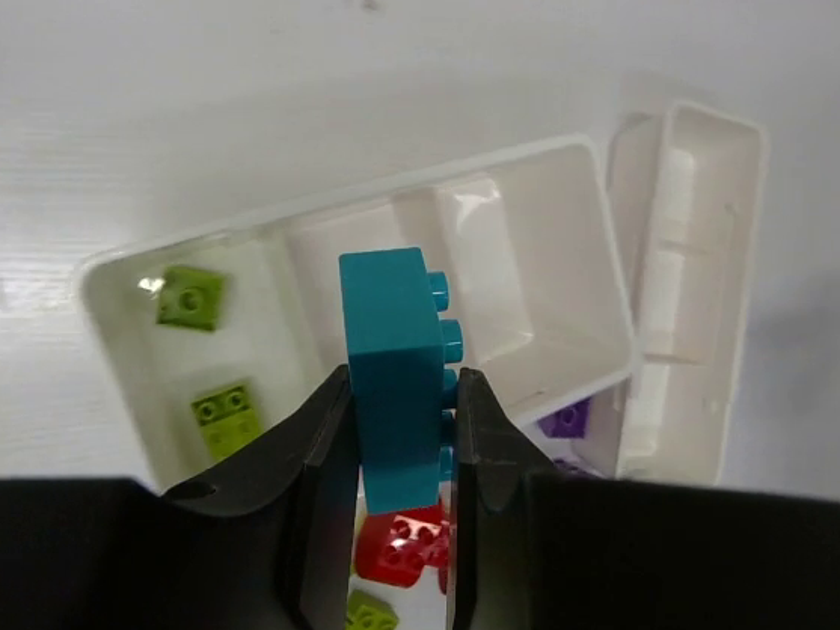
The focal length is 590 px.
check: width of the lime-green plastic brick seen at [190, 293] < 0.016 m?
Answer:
Nope.
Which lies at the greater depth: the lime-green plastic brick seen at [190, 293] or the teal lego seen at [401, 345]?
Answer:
Looks like the lime-green plastic brick.
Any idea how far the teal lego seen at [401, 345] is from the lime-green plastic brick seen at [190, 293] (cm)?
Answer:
Estimated: 23.3 cm.
